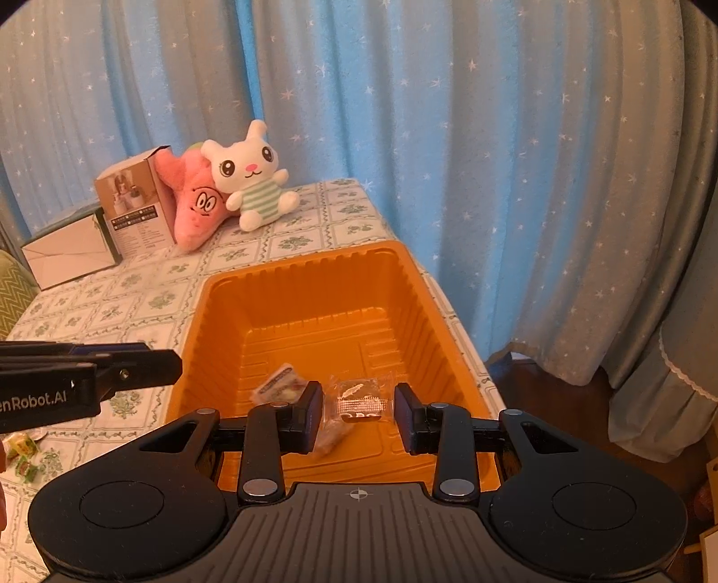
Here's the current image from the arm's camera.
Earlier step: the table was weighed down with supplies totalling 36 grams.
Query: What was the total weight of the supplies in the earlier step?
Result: 36 grams
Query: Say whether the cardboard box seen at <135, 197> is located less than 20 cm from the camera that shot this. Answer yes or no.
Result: no
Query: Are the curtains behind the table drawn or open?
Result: The curtains are drawn closed.
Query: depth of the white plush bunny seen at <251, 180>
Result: 51.4 cm
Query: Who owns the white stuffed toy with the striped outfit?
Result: I can't tell from the photo.
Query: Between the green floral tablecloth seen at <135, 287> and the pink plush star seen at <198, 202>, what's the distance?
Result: 18.9 cm
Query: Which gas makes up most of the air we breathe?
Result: Nitrogen
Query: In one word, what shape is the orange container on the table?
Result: Rectangular
